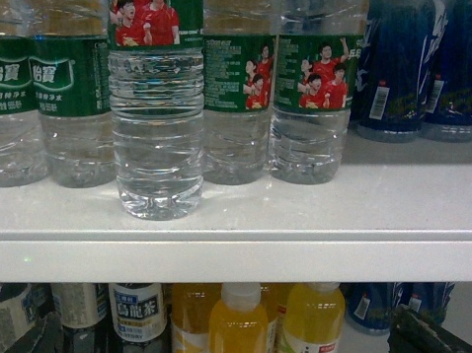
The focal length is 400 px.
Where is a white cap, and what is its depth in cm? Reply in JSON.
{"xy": [242, 296], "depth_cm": 39.2}
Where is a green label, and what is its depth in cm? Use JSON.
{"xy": [237, 61], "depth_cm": 28.8}
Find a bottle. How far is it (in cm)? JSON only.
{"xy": [237, 328], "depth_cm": 40.4}
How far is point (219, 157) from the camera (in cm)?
33.4
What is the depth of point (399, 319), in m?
0.093
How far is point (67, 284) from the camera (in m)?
0.438
